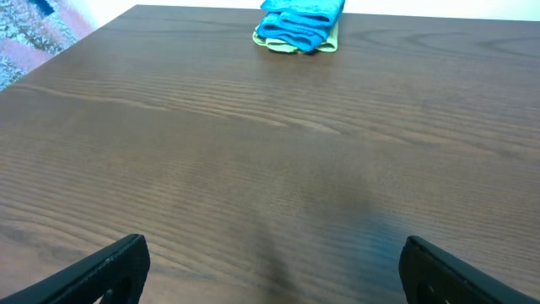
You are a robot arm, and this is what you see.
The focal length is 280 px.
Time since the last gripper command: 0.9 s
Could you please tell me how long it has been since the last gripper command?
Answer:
It has been 0.9 s since the last gripper command.
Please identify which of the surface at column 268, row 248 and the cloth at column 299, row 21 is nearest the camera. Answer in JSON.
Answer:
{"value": "surface at column 268, row 248"}
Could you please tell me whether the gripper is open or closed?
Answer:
The gripper is open, with its two dark fingers spread well apart.
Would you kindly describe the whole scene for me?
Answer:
The photo looks across a dark brown wood-grain surface that is mostly empty. A folded blue cloth rests on top of a pale green one near the far edge, and a fuzzy, multicoloured material shows in the upper left corner. Two black gripper fingers reach in from the bottom corners.
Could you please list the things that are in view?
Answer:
In view are a brown wood-grain surface, a folded blue cloth, a pale green cloth beneath it, a fuzzy multicoloured material in the corner and two black gripper fingers.
